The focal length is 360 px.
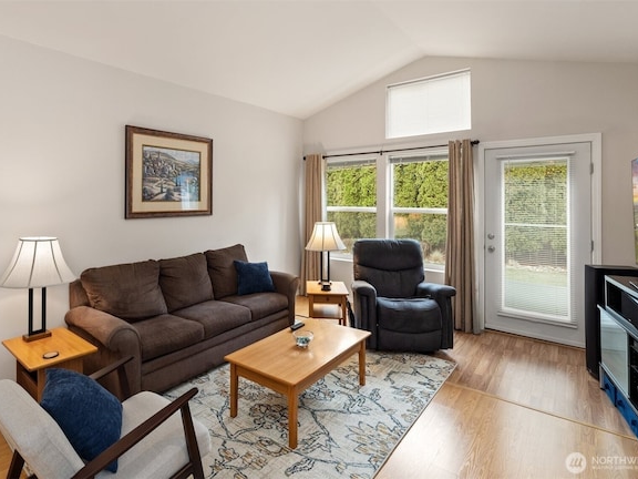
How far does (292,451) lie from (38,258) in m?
2.11

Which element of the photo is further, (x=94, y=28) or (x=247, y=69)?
(x=247, y=69)

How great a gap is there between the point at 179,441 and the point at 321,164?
423 centimetres

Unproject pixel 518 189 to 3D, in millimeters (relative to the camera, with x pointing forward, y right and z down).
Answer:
(3886, 2145, -541)

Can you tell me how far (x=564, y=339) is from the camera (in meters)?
3.72

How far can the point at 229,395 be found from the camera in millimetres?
2558

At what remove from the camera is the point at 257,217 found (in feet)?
15.7

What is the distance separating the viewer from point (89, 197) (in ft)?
10.2

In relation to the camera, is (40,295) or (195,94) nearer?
(40,295)

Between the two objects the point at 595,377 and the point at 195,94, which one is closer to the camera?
the point at 595,377

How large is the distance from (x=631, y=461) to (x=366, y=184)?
149 inches

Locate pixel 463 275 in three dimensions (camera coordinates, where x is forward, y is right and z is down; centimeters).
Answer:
(411, 164, 41)

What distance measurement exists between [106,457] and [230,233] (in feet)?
10.9

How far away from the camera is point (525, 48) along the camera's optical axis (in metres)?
3.49

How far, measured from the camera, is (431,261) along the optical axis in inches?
181

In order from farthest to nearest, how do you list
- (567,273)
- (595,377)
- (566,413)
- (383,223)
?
(383,223) → (567,273) → (595,377) → (566,413)

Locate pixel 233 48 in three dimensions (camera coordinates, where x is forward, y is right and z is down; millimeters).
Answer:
(3384, -814, -1809)

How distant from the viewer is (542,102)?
3709 mm

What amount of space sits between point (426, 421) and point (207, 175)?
3.24m

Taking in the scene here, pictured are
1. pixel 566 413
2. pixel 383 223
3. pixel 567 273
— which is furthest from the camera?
pixel 383 223

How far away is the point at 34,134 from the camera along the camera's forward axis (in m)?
2.74

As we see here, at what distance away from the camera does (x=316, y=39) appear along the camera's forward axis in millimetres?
3559

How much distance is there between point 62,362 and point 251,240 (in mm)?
2744
